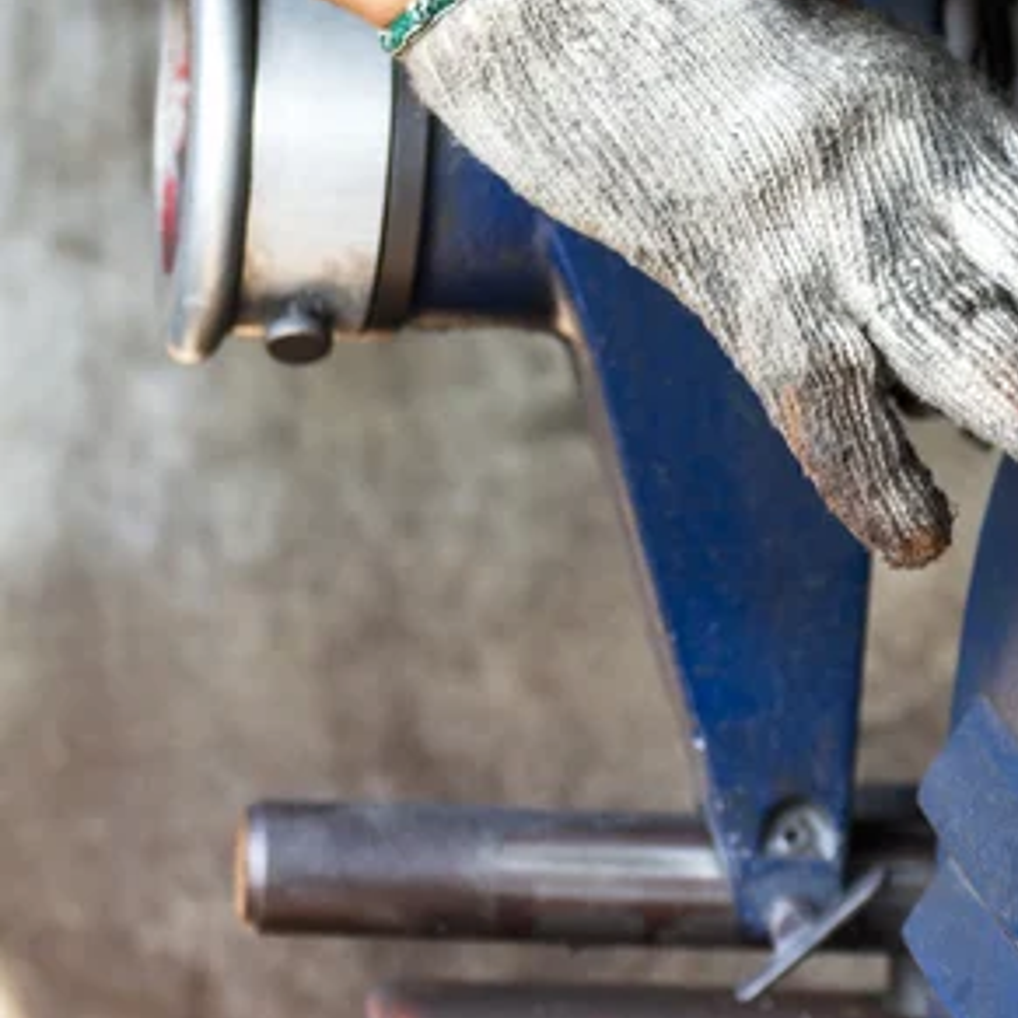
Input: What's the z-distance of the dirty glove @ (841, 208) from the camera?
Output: Approximately 931 mm.
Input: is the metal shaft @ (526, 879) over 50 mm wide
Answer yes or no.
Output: No.
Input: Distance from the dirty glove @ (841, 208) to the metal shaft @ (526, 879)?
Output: Approximately 261 mm.
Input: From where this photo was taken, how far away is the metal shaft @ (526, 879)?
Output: Approximately 1096 mm.
